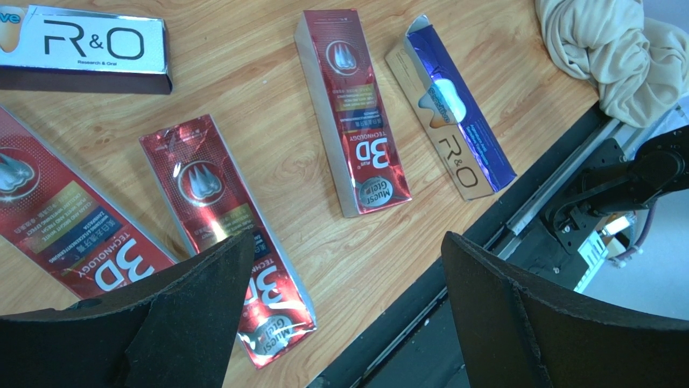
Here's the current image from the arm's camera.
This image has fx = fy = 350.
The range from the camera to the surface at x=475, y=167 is 36.3 cm.
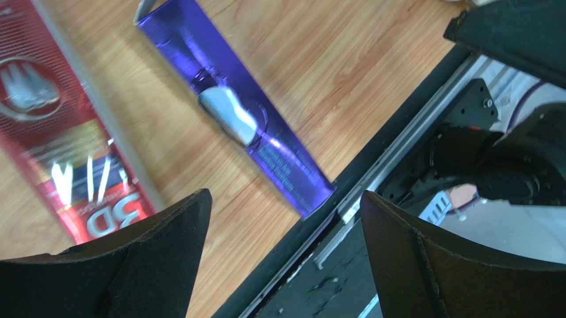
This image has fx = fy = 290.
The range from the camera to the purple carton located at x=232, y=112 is 20.1 cm.
